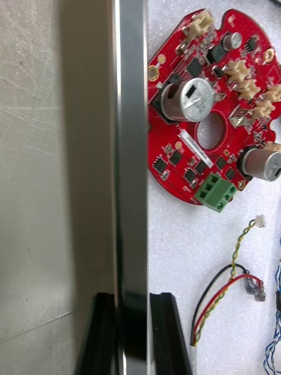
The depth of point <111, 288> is 12.1 cm.
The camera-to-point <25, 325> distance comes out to 9.9 cm.
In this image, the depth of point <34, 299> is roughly 10.0 cm.
